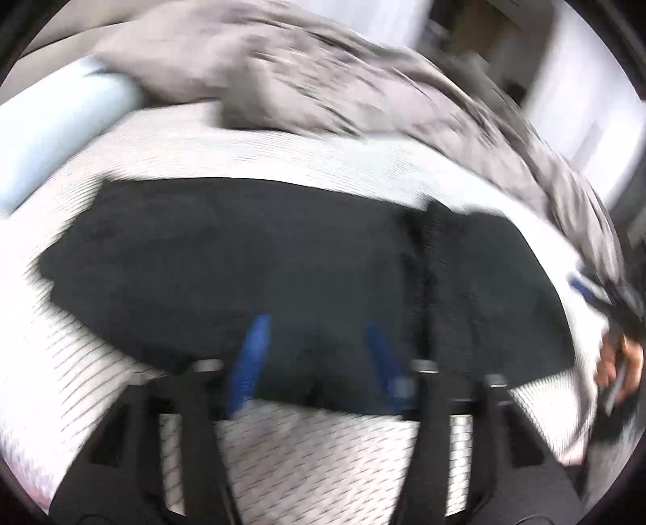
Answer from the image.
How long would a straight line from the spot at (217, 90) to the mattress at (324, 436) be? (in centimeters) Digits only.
67.9
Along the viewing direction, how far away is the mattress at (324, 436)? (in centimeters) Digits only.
15.4
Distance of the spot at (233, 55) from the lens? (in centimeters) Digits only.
46.6
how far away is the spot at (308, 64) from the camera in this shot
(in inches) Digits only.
21.7
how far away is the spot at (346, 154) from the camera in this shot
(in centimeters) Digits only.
45.4
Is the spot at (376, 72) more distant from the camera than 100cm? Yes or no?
No
